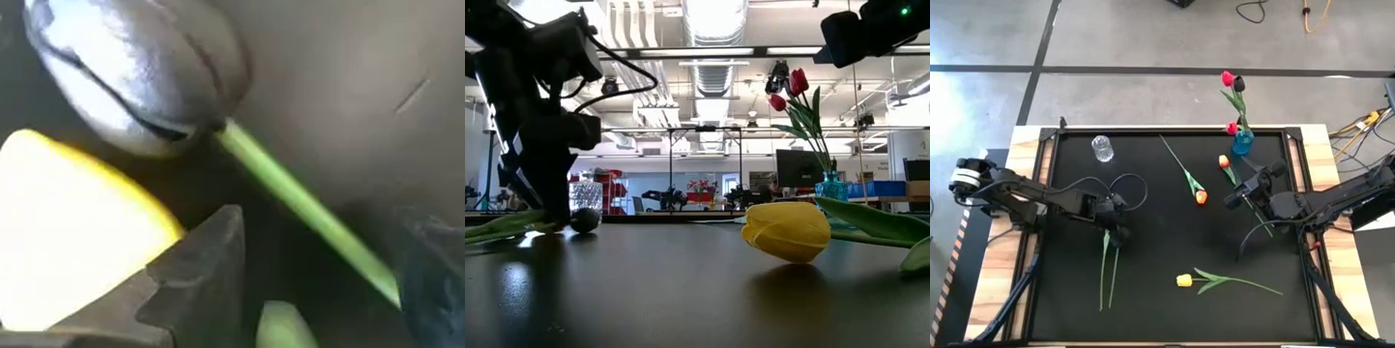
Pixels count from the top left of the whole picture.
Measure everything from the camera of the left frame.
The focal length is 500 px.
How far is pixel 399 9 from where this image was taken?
0.379ft

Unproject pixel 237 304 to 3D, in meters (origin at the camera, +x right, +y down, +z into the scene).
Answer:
(0.001, 0.024, 0.093)

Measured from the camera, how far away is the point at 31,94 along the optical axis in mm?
110

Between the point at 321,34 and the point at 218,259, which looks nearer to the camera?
the point at 218,259

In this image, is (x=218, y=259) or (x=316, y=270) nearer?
(x=218, y=259)

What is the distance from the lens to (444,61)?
117 millimetres

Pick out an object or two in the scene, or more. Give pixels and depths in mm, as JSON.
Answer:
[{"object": "yellow tulip", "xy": [63, 235], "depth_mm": 95}, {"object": "dark purple tulip", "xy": [132, 41], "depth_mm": 95}]

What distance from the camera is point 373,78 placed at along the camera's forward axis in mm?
116

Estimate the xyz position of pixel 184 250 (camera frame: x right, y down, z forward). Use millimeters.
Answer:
(-7, 12, 82)

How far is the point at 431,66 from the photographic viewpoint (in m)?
0.117

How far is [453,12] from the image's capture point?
0.116 metres

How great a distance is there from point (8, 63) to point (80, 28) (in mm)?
23

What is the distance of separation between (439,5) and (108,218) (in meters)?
0.091

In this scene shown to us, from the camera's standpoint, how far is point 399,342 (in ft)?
0.384

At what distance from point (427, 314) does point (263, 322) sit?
0.123 ft

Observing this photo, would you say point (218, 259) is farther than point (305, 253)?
No

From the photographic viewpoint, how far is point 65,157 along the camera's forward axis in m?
0.100
